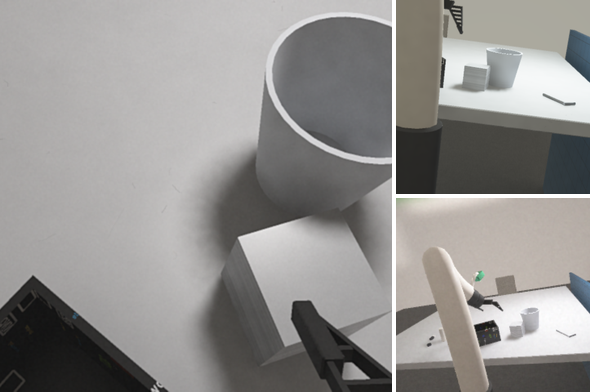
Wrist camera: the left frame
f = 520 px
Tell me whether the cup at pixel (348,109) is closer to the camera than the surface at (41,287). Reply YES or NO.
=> NO
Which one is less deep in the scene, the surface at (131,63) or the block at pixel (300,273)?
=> the block at pixel (300,273)
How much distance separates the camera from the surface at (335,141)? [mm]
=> 334 millimetres
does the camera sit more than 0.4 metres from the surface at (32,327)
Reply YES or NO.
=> NO
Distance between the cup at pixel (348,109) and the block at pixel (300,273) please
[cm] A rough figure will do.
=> 12 centimetres
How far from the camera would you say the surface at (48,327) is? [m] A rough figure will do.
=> 0.26 metres
